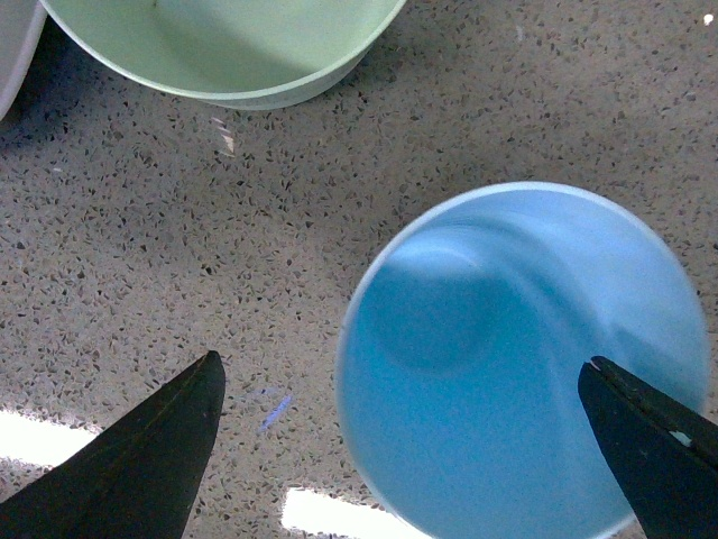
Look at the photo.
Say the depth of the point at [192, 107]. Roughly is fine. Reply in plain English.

The picture puts the point at [192, 107] at a depth of 169 millimeters.

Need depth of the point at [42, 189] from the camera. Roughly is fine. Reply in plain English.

The picture puts the point at [42, 189] at a depth of 168 millimeters.

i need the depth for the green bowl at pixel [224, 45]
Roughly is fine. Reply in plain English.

The estimated depth of the green bowl at pixel [224, 45] from the camera is 167 millimeters.

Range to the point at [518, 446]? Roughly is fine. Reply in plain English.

The point at [518, 446] lies at roughly 118 millimeters from the camera.

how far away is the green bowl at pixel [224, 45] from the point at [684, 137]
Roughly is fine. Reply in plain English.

Between the point at [684, 137] and the green bowl at pixel [224, 45], the distance is 185 millimeters.

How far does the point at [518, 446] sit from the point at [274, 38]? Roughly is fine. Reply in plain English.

The estimated distance from the point at [518, 446] to the point at [274, 38] is 162 millimeters.

